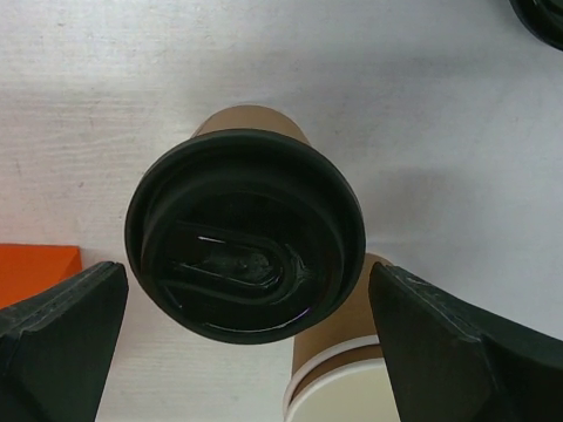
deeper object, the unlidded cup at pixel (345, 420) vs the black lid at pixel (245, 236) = unlidded cup
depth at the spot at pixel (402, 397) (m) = 0.121
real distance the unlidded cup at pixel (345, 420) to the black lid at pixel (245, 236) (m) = 0.101
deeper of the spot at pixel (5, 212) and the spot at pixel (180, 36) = spot at pixel (5, 212)
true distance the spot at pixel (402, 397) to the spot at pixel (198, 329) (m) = 0.084
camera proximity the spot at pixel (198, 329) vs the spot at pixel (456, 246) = spot at pixel (198, 329)
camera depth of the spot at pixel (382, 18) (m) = 0.222
